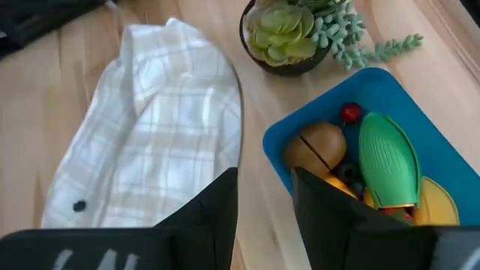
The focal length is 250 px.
The distance separating the blue container at x=405, y=108 from the fingertips is 0.165 metres.
The along-axis distance from the fingertips to the produce at x=386, y=161 works out to 0.095 metres.
Seen from the camera, the small red berry at x=350, y=113 lies at a depth of 0.253 metres.
In the photo, the produce at x=386, y=161 is found to the right of the gripper.
